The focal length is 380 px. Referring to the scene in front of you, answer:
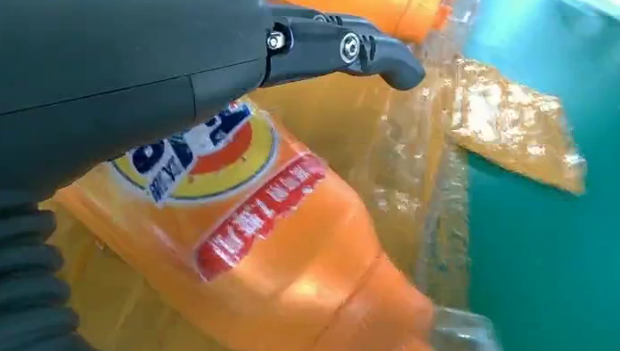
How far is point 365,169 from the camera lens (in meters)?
0.216

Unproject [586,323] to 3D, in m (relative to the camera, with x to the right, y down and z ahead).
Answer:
(0.151, 0.081, 0.204)

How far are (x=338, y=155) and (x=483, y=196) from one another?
0.312ft

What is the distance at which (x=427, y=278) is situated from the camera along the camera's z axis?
0.190m

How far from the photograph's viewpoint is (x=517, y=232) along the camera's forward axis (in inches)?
8.90

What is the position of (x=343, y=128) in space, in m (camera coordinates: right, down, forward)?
(0.020, -0.028, 0.229)

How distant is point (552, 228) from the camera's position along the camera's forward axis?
0.237 m

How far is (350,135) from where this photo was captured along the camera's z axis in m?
0.228

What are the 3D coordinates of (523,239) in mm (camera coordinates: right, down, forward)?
(127, 38, 225)

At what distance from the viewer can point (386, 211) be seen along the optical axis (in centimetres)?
20.5

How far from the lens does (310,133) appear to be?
22.0cm

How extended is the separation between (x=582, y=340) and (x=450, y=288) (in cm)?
7.9

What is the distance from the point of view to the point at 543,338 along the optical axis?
0.191m

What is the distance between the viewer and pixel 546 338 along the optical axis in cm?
19.2

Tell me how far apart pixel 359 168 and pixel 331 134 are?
0.027 m
